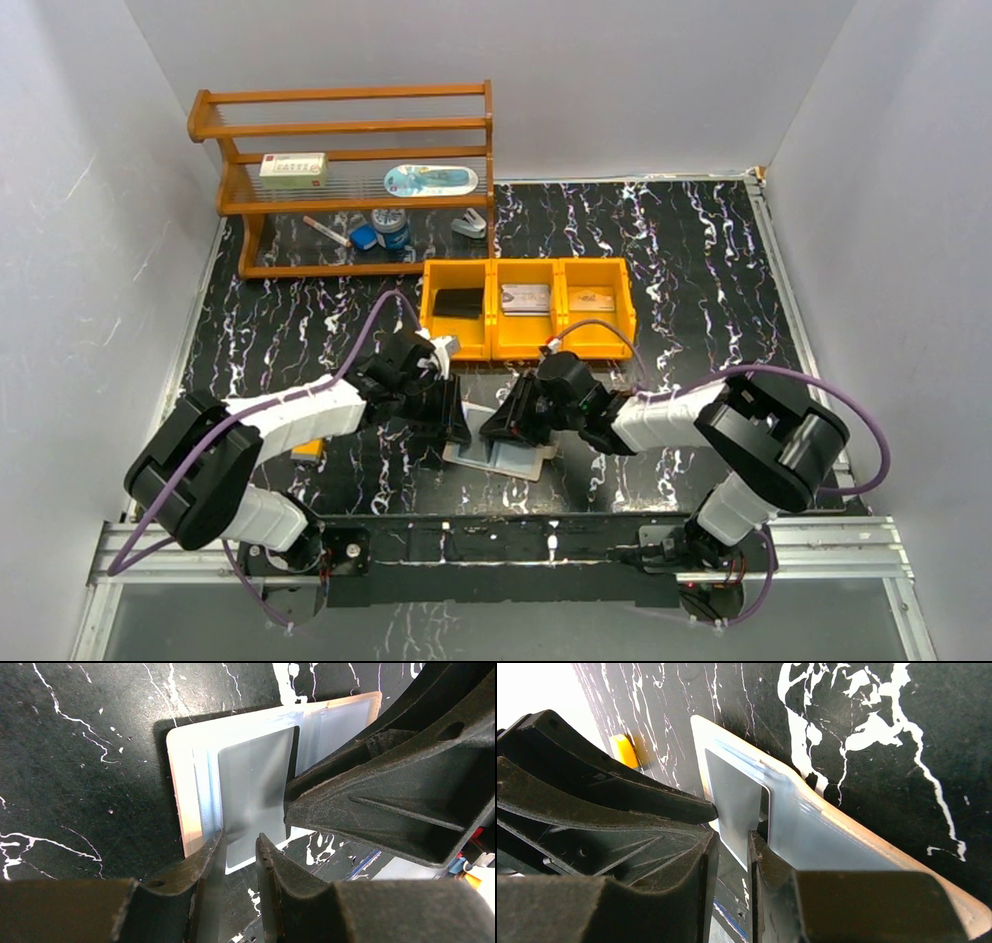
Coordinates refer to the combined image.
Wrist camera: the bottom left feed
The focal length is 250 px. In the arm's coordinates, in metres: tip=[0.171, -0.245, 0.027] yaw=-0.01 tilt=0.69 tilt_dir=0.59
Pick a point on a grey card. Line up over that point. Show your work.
Grey card: at (253, 803)
Spot straight below the gripper: (232, 829)
Offset right in the picture ≈ 0.015 m
Offset up in the picture ≈ 0.014 m
Picture right, in the arm's axes = (cos(yaw), sin(yaw)) = (cos(-0.01), sin(-0.01)) = (1.000, -0.010)
Picture up, in the arm's axes = (-sin(yaw), cos(yaw)) = (0.010, 1.000)
Move = offset right × picture right + offset up × picture up = 0.015 × (1.000, -0.010) + 0.014 × (0.010, 1.000) = (0.015, 0.014) m
Target = tip + move = (0.171, -0.245) + (0.015, 0.014) = (0.186, -0.231) m
Distance to move = √(0.015² + 0.014²) = 0.021 m
Lined up before moving (within 0.02 m)? 0.021 ≥ 0.02, so no
